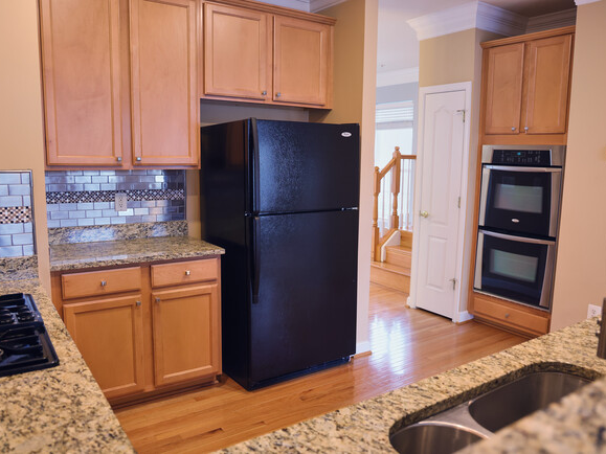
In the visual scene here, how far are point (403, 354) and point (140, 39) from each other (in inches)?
107

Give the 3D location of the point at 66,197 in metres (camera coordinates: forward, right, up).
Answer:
(3.13, -1.41, 0.18)

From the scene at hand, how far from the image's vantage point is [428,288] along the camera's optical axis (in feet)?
15.5

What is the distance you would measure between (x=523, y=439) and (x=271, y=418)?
2.60 metres

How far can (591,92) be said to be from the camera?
3.43 metres

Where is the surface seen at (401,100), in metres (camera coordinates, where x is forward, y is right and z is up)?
(7.65, 1.46, 1.87)

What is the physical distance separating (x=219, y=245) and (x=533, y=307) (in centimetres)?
246

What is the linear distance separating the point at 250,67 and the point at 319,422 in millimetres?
2651

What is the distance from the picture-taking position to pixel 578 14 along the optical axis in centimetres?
346

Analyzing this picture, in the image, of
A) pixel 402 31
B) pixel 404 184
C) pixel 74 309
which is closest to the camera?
pixel 74 309

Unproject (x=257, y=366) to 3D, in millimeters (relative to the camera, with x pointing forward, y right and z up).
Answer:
(3137, -271, -842)

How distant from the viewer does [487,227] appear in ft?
14.0

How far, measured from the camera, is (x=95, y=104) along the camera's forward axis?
9.34 ft

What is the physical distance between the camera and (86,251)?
9.68 ft

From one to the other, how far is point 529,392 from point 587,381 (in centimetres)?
15

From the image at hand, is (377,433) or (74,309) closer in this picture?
(377,433)

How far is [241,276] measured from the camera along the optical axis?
10.1 ft

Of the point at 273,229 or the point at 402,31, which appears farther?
the point at 402,31

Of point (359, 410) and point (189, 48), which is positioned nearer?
point (359, 410)

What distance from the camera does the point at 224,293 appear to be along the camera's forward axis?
3287mm

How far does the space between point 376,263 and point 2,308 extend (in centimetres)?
446

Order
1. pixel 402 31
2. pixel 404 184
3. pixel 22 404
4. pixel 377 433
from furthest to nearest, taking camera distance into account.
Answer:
pixel 404 184 > pixel 402 31 > pixel 22 404 > pixel 377 433

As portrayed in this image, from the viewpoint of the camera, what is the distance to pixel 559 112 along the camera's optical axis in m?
3.75
